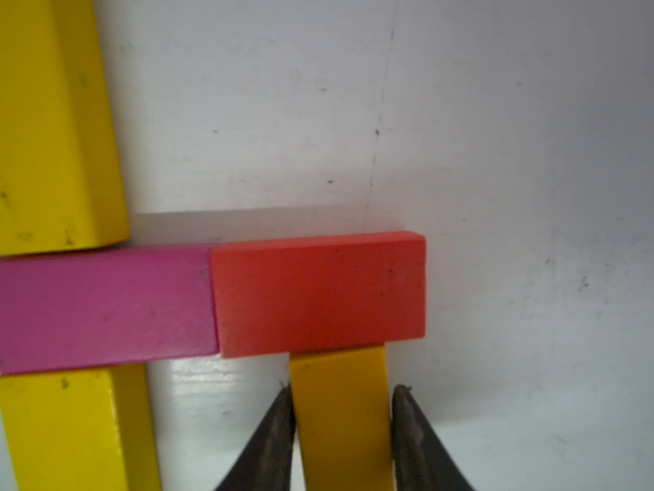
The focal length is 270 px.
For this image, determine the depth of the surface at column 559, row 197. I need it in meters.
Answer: 0.088
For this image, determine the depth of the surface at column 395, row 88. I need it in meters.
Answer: 0.078
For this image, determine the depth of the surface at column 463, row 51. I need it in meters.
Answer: 0.078
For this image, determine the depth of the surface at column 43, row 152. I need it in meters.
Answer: 0.064
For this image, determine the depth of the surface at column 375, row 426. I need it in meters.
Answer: 0.075
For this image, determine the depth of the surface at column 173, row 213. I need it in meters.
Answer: 0.077
